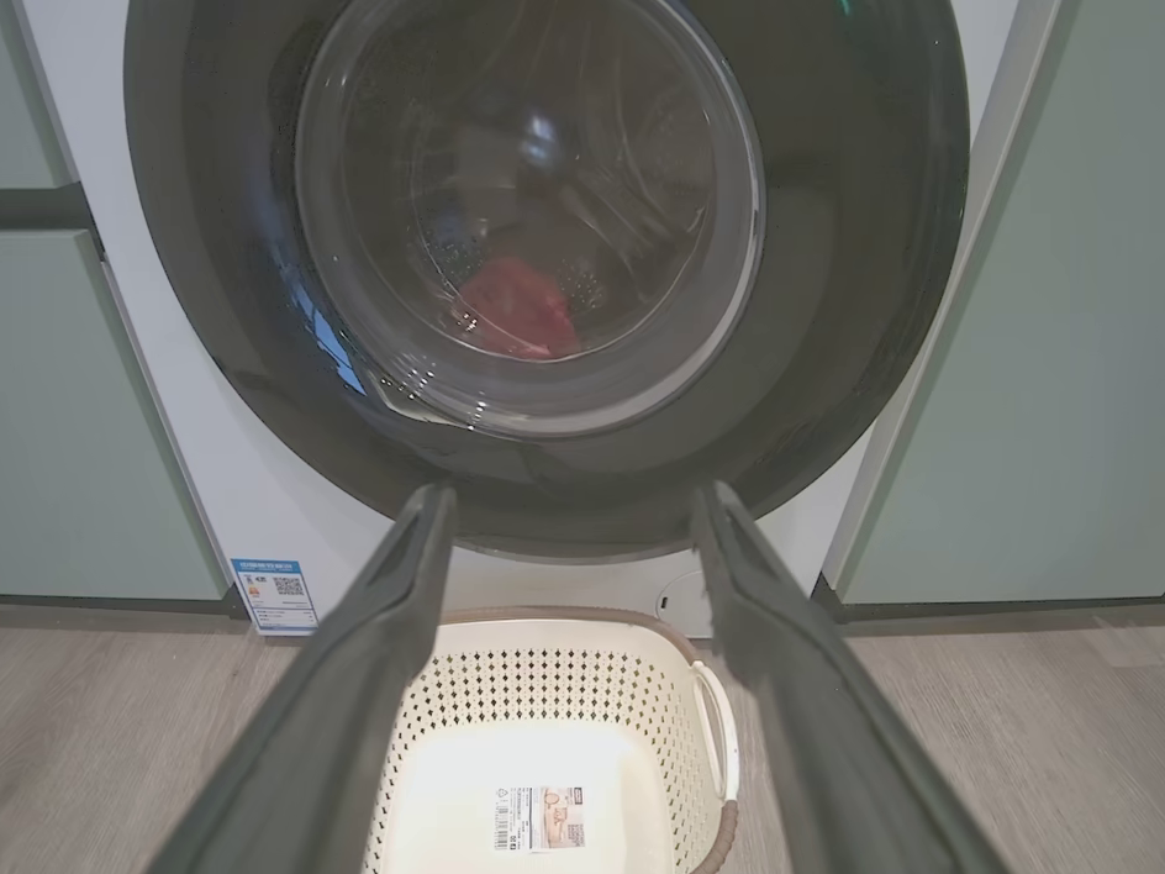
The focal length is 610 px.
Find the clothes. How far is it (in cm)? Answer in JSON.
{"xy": [516, 307], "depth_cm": 47.8}
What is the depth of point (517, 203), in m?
0.432
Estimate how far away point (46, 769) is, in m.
0.569
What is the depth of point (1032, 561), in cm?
63.6
